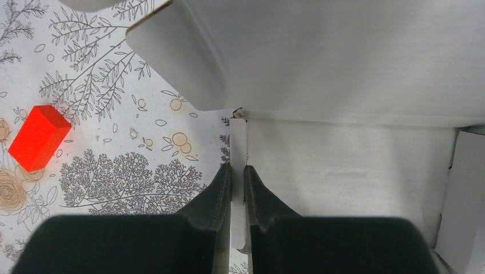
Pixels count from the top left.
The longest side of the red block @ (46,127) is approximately 53 mm.
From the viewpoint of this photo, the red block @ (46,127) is 180 mm away.
